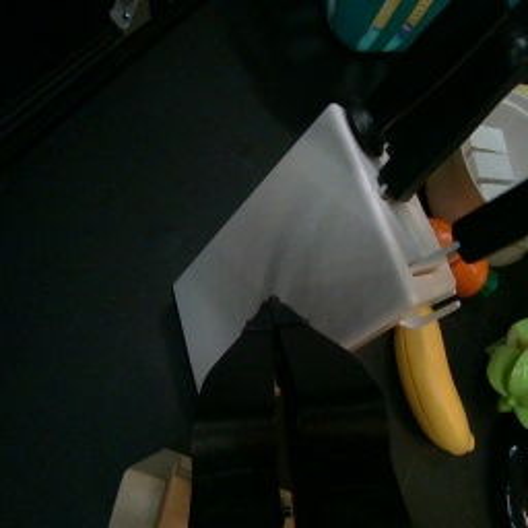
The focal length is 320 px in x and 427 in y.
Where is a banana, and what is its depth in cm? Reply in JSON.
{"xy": [434, 399], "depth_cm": 21.8}
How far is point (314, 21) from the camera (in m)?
0.315
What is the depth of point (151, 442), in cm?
18.0
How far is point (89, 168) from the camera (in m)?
0.218
